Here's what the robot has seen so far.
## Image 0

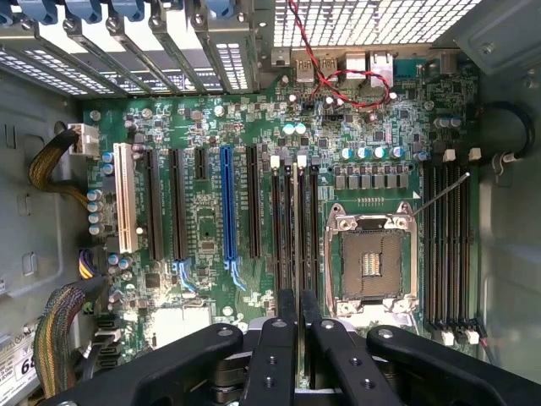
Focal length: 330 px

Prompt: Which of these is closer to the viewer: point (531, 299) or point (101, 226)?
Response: Point (531, 299) is closest.

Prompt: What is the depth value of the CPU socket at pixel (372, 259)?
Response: 10.9 inches from the camera.

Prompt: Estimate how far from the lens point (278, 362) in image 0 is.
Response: I'd say 3.3 inches.

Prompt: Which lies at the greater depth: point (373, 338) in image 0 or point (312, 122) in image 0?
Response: Point (312, 122) in image 0 is farther.

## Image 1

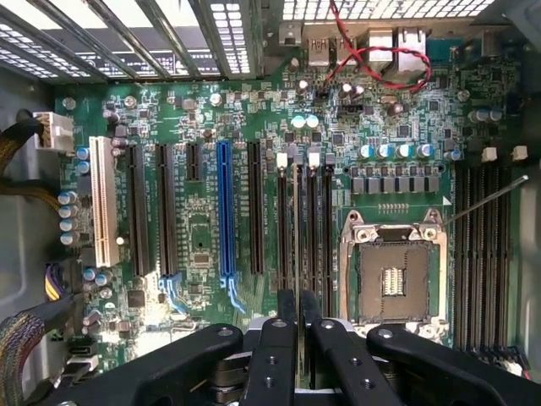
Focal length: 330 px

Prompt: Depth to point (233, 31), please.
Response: About 6.1 inches.

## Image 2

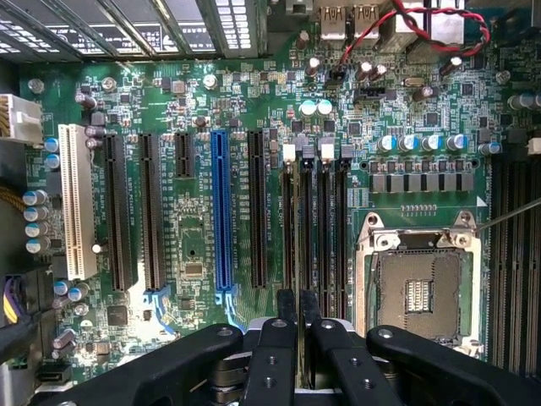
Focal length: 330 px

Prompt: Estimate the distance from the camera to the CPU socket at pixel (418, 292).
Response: It's 7.9 inches away.

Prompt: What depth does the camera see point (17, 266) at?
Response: About 7.6 inches from the camera.

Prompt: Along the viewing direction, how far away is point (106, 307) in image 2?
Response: 7.9 inches from the camera.

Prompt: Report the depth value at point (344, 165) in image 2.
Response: 7.2 inches from the camera.

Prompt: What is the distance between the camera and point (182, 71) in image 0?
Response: I'd estimate 8.6 inches.

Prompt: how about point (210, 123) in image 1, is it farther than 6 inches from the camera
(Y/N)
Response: Y

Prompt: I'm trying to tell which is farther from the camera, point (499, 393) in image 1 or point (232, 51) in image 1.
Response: The farther one is point (232, 51) in image 1.

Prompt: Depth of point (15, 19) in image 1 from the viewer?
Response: 5.5 inches, roughly.

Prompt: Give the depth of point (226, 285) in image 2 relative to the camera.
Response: Its depth is about 7.5 inches.

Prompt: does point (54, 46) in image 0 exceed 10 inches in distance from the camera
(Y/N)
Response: N

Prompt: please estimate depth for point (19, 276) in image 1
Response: About 8.0 inches from the camera.

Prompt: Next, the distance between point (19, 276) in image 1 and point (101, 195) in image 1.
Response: Approximately 2.7 inches.

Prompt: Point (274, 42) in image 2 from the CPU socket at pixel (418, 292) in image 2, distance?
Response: Around 6.7 inches.

